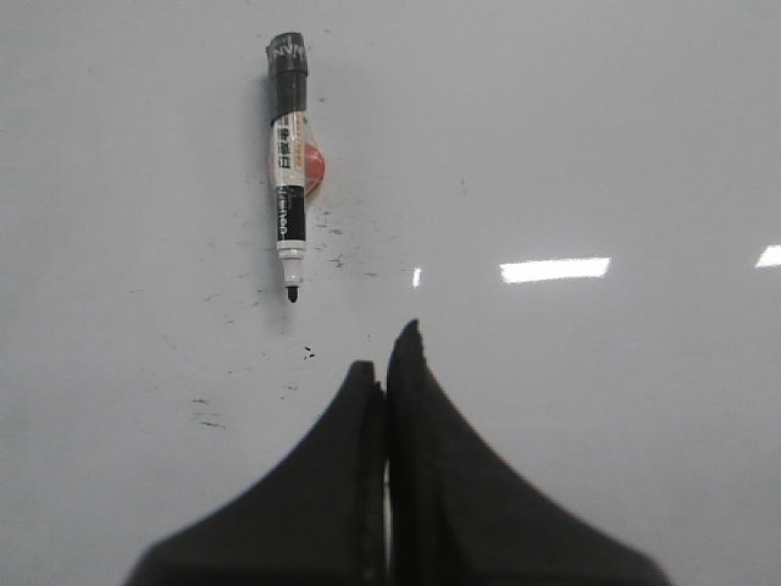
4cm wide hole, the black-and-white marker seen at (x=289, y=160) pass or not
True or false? True.
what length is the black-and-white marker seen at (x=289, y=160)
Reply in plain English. Looks like 13.8cm.
